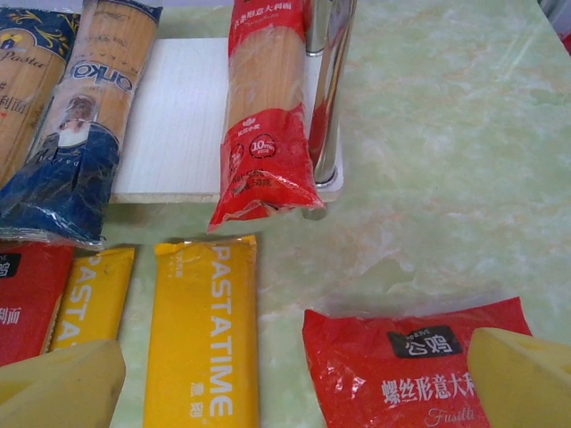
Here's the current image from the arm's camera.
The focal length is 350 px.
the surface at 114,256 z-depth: 30.0 centimeters.
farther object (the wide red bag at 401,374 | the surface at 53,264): The surface at 53,264.
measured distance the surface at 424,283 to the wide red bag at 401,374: 10.5 centimeters.
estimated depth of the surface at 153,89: 33.8 centimeters.
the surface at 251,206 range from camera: 24.5 centimeters.
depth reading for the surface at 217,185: 28.3 centimeters.
